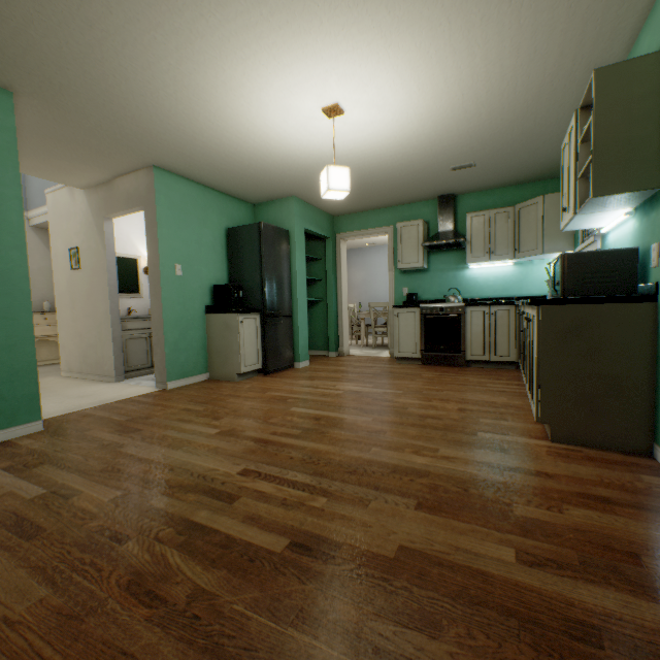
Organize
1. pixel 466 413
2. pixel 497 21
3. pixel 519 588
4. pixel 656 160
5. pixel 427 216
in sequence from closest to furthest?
pixel 519 588 < pixel 656 160 < pixel 497 21 < pixel 466 413 < pixel 427 216

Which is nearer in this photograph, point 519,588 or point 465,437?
point 519,588

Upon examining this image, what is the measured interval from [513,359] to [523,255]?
135 cm

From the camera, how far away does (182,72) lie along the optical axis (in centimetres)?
225

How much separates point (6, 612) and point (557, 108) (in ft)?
14.3

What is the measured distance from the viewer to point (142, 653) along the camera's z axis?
0.85 meters

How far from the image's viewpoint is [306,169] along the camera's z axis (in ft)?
12.7

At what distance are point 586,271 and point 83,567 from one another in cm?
285

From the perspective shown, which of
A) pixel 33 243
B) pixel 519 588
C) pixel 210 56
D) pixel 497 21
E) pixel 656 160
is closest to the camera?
pixel 519 588

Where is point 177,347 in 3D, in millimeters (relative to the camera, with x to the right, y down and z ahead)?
(-1801, 202, 3908)

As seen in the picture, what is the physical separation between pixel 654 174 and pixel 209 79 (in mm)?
2795

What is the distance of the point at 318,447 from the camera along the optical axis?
2088 mm

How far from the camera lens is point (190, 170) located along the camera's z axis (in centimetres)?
380

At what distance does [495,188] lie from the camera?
4.69 meters

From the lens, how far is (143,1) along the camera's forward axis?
1.73 m

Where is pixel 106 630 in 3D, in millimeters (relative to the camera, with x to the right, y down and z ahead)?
(-619, 834, 916)

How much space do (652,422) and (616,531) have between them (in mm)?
952

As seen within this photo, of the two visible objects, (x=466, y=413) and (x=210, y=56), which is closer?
(x=210, y=56)

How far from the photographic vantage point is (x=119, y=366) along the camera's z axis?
4.29m

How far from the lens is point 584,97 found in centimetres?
206

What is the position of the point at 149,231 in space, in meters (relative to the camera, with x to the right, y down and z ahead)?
(-2.05, -1.12, 3.75)

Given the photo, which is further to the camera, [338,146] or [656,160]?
[338,146]

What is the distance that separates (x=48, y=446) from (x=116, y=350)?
7.41ft
